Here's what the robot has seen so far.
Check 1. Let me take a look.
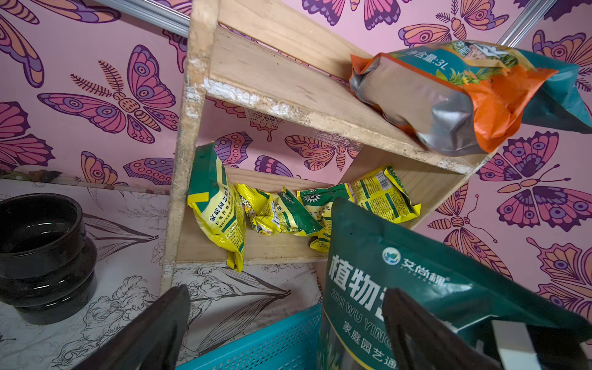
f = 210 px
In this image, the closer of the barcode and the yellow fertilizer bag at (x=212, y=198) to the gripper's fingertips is the yellow fertilizer bag.
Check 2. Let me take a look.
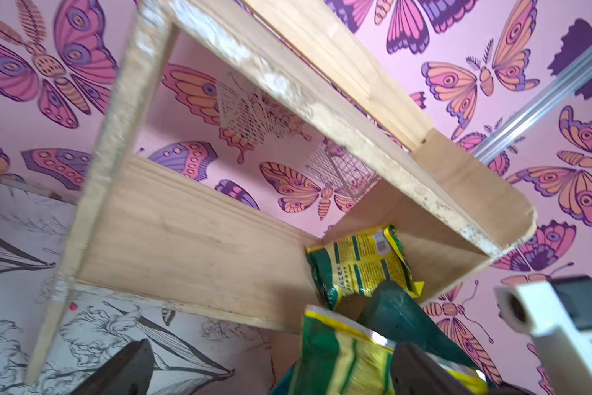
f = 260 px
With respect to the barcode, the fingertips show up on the left side of the frame.
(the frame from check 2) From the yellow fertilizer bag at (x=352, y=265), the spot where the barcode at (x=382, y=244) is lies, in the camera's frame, 45 mm to the right, 29 mm up and 2 mm back.
